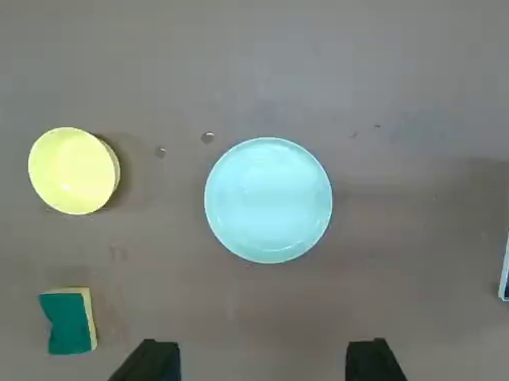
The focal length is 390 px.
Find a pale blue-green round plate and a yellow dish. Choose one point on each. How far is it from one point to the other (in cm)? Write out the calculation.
Pale blue-green round plate: pixel (268, 190), depth ~ 57.5 cm
Yellow dish: pixel (75, 172), depth ~ 56.9 cm
Offset across the image ~ 28.4 cm
Depth offset = 57.5 - 56.9 = 0.6 cm
Straight-line distance = sqrt(offset across the image**2 + depth offset**2) = sqrt(28.4**2 + 0.6**2) = 28.4 cm
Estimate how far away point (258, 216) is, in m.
0.584
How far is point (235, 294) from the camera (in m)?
0.617
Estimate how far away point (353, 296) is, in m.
0.616
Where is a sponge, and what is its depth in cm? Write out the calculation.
Pixel: (66, 305)
Edges: (52, 323), (92, 317)
Size in pixels = sqrt((92 - 52)**2 + (323 - 317)**2) = 40 px
Actual size ~ 6.3 cm
Depth = focal length * actual size / size in pixels = 390 * 6.3 / 40 = 61.4 cm
